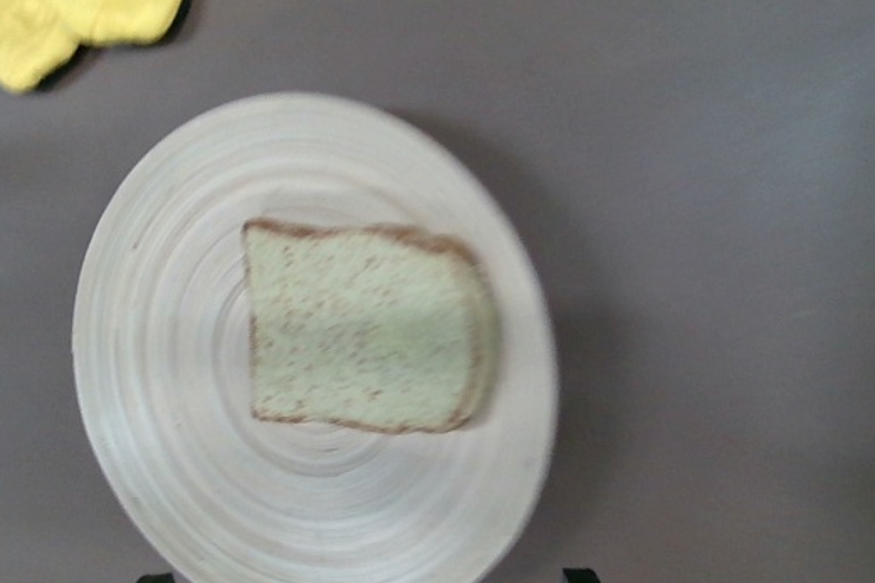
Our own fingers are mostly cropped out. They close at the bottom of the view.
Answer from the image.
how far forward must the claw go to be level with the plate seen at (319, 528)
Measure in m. 0.218 metres
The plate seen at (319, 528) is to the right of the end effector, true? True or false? false
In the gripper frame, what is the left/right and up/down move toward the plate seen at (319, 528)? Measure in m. 0.042 metres left, then 0.075 metres down
